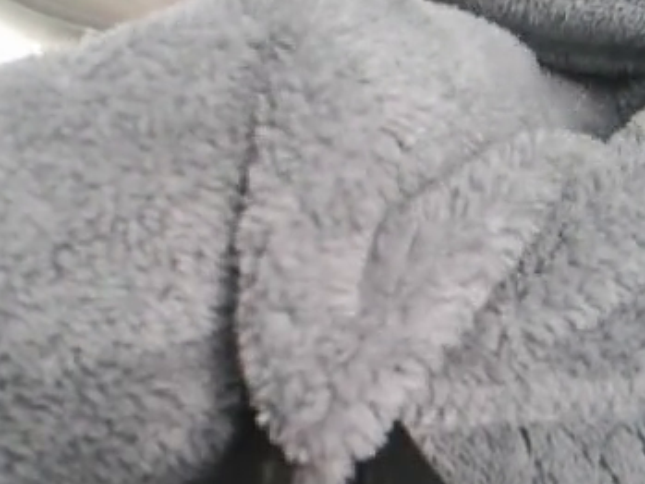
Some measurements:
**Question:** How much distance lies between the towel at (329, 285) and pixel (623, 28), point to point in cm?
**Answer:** 10.8 cm

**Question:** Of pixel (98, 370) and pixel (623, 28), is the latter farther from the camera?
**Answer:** yes

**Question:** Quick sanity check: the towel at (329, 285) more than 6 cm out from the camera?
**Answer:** yes

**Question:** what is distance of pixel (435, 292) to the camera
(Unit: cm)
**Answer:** 11.7 cm

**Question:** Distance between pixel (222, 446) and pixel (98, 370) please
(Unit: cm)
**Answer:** 1.8 cm

